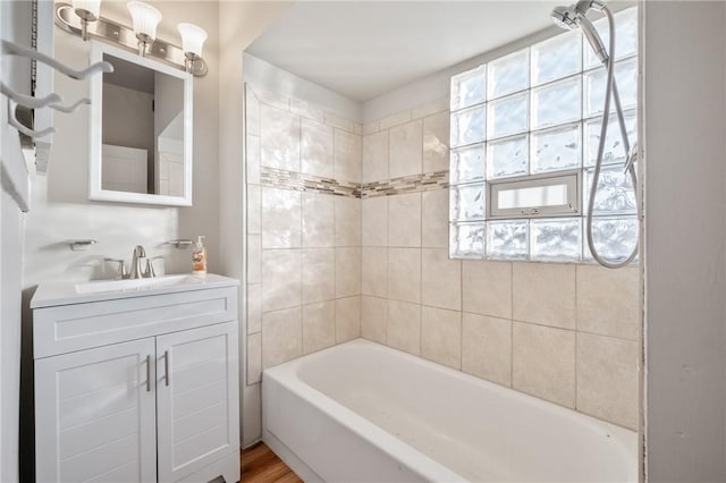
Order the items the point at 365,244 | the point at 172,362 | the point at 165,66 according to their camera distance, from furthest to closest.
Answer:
the point at 365,244 > the point at 165,66 > the point at 172,362

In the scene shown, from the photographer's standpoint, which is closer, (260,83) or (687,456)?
(687,456)

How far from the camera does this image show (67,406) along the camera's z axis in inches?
43.9

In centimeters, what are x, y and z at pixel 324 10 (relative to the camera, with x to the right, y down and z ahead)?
(-16, -100, 139)

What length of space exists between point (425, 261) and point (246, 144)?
4.04 ft

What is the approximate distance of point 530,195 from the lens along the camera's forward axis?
152 cm

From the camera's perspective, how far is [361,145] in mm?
2361

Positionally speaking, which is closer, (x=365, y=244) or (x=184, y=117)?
(x=184, y=117)

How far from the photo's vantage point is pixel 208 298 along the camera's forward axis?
1.46 metres

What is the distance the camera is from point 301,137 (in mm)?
1997

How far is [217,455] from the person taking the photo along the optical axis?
58.2 inches

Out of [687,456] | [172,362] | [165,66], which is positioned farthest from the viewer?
[165,66]

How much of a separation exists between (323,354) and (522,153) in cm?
162

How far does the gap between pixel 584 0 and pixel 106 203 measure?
2.11m

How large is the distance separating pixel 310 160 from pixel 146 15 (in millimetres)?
1045

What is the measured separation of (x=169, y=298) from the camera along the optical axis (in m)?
1.34

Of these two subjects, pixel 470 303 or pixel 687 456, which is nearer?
pixel 687 456

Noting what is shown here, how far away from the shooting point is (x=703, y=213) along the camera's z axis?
1.09 ft

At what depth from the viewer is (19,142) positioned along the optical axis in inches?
28.3

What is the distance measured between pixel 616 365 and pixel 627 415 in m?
0.19

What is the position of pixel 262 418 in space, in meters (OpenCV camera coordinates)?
(-0.57, 1.01, 1.83)

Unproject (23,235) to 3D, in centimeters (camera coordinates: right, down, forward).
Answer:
(-137, -3, 129)

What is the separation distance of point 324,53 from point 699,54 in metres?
1.71
